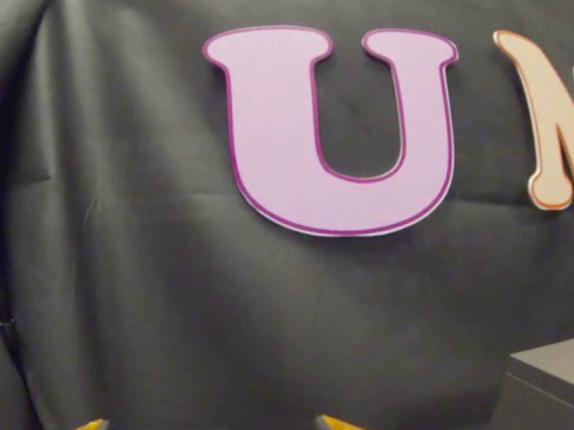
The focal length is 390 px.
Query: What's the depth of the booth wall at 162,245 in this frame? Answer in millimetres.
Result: 375 mm.
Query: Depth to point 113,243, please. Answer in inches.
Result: 14.4 in.
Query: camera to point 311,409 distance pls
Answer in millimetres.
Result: 369 mm.
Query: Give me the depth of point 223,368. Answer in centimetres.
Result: 36.7 cm.
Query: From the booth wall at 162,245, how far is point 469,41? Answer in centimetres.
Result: 48.7 cm.
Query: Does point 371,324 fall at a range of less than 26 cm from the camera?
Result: No.
